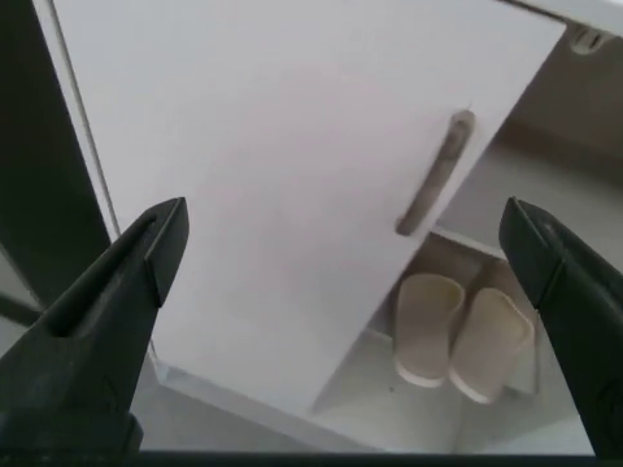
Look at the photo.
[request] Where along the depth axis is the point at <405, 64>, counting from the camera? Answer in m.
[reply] The depth is 0.24 m.
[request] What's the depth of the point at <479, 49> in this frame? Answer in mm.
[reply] That's 219 mm.
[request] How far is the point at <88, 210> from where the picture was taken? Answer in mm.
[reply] About 739 mm.
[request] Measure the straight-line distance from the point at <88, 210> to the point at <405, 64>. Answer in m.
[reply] Estimated: 0.67 m.
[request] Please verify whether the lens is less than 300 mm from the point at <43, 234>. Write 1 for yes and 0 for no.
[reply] 0
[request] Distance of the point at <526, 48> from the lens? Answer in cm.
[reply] Looks like 21 cm.
